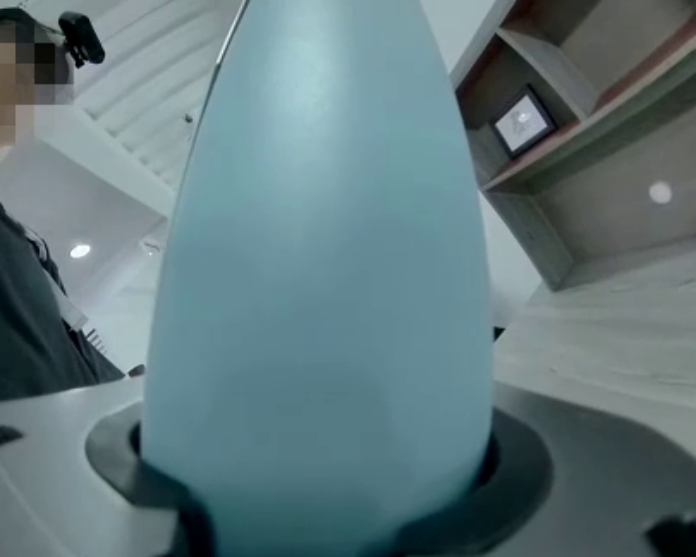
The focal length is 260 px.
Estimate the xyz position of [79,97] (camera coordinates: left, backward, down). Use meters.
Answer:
(1.630, -0.835, -1.074)

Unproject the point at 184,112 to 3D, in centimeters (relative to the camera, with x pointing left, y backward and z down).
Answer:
(134.2, -161.8, -136.9)

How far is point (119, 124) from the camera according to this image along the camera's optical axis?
4.074ft

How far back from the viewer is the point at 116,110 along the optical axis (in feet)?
3.710

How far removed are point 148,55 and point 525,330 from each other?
7.596ft

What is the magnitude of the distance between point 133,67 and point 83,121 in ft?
1.578

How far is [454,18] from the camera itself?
0.411 meters

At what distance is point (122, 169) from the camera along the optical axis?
55.94 inches

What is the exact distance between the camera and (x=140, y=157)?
1.650m

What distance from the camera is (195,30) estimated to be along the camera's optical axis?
41.15 inches

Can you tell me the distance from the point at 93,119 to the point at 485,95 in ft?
7.247

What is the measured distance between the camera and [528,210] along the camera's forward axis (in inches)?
25.62

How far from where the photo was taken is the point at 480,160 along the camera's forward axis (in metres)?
0.635

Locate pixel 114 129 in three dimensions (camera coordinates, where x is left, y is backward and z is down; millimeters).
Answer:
(1704, -1241, -1057)

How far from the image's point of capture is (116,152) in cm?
128.2
